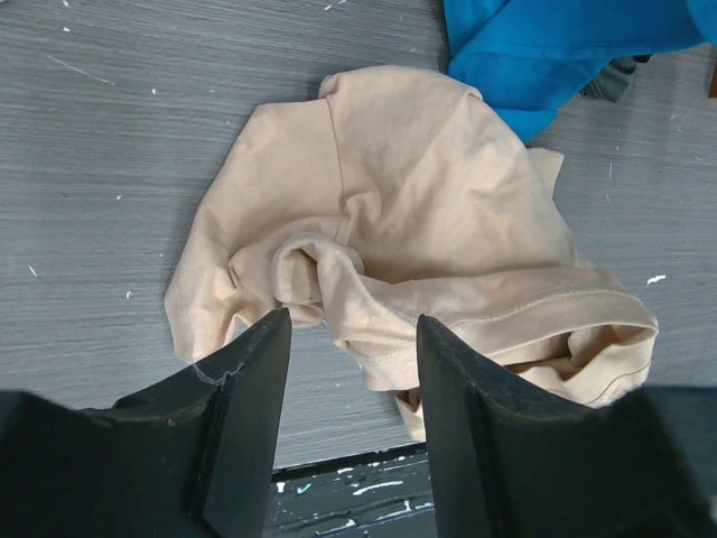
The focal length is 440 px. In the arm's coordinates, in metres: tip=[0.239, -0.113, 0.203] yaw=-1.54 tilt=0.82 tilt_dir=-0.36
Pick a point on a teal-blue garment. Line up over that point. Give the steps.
Teal-blue garment: pixel (529, 53)
Going straight down, the gripper lands at: (285, 278)
Error right in the picture ≈ 0.195 m
Error up in the picture ≈ 0.156 m
Picture right, in the arm's axes = (cos(yaw), sin(yaw)) = (cos(-1.54), sin(-1.54)) = (0.031, -1.000)
Picture up, in the arm's axes = (-sin(yaw), cos(yaw)) = (1.000, 0.031)
Move = error right · picture right + error up · picture up = 0.195 · (0.031, -1.000) + 0.156 · (1.000, 0.031) = (0.162, -0.190) m
New position = tip + move = (0.239, -0.113) + (0.162, -0.190) = (0.401, -0.303) m
Distance to move = √(0.162² + (-0.190)²) = 0.250 m
Lined up before moving (within 0.02 m)? 0.250 ≥ 0.02, so no
